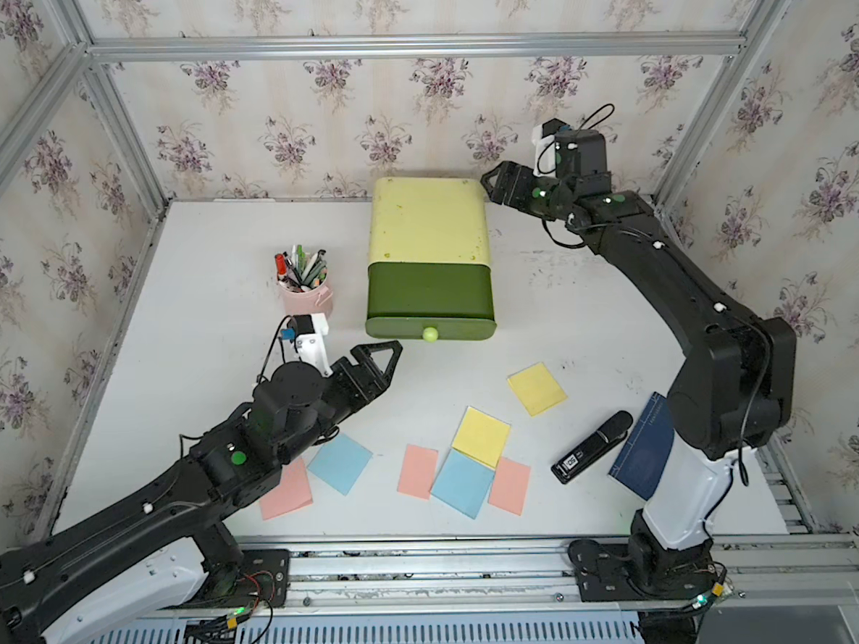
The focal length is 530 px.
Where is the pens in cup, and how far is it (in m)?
(296, 269), 0.982 m
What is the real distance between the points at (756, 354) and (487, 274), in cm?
39.3
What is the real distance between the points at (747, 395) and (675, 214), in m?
0.84
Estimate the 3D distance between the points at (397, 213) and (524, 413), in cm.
40.7
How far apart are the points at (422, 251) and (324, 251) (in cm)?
20.6
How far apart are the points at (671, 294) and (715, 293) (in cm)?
4.0
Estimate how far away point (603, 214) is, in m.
0.64
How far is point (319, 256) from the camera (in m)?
0.96
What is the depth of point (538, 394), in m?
0.93
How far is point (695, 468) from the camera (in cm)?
55.3
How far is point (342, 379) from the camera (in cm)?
65.9
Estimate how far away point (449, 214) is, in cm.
89.8
